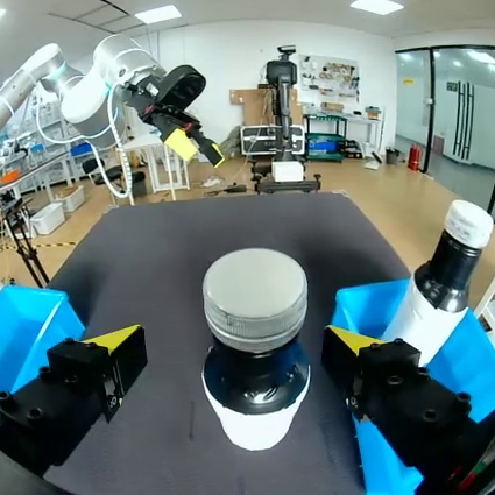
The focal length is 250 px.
[request] Width across the cap at (254,289), please.
[reply] 3.6 centimetres.
[request] farther from camera: the bottle at (433,306) or the cap at (254,289)?
[reply] The bottle.
